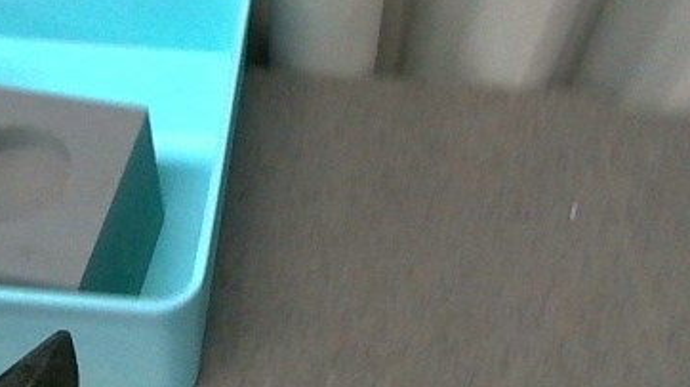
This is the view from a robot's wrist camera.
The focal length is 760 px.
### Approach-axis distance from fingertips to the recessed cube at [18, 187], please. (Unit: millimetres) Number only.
188

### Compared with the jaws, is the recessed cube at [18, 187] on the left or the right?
left

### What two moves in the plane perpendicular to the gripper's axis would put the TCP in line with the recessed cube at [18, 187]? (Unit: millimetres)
127 left and 86 down

